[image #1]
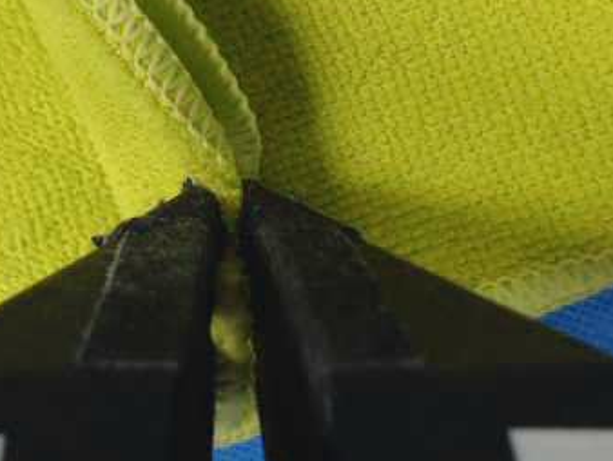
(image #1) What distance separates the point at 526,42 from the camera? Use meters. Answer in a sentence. It's about 0.171 m away.
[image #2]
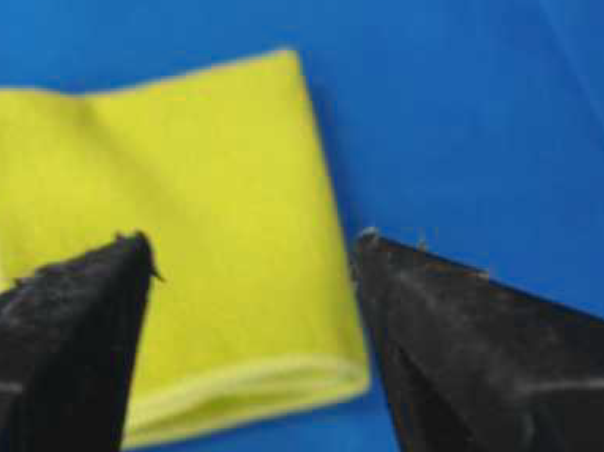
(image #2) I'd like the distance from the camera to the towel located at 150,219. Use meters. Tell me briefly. 0.384 m, roughly.
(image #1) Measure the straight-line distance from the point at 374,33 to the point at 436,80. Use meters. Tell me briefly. About 0.011 m apart.
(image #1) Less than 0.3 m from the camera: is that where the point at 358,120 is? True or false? true
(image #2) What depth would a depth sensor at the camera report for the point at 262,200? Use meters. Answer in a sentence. That's 0.389 m.
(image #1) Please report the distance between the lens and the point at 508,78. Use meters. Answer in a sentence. The camera is 0.171 m from the point at 508,78.
